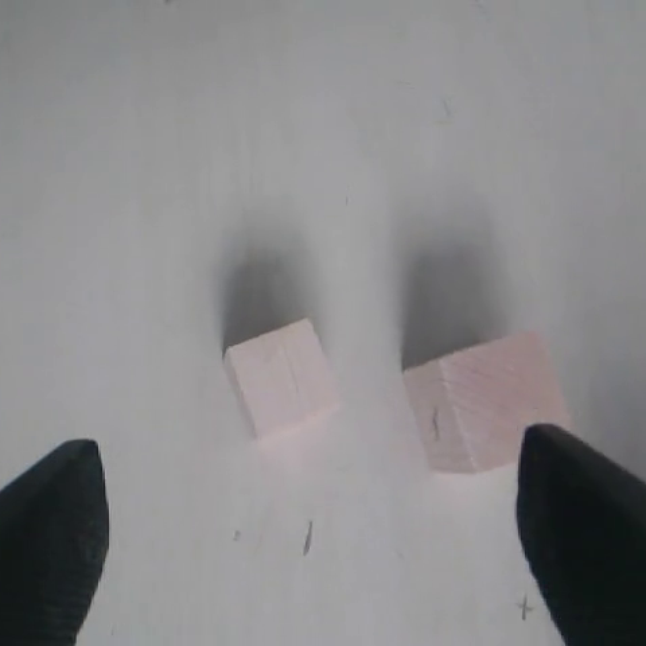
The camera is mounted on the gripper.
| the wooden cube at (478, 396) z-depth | 11.0 inches |
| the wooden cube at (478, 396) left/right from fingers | 2.9 inches right |
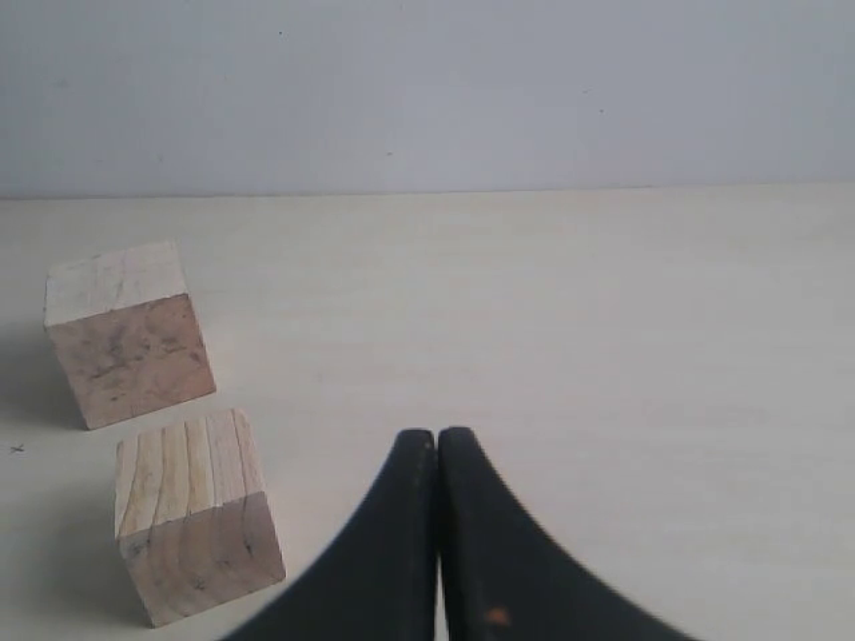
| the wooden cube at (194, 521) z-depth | 10.8 inches |
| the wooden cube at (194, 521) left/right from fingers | 3.8 inches left |
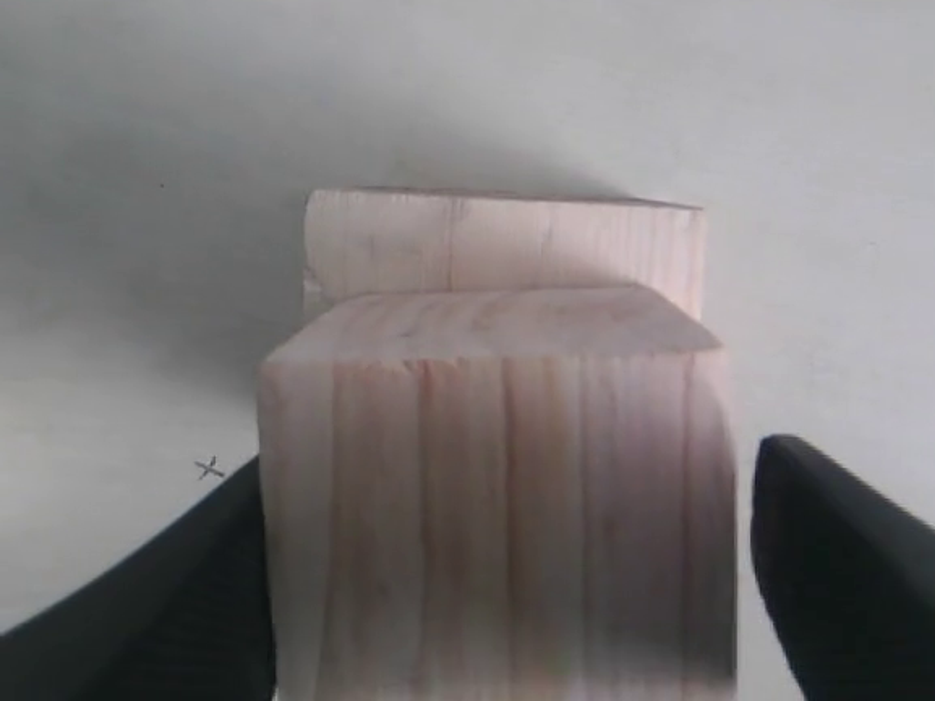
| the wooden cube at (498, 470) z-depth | 3.8 inches |
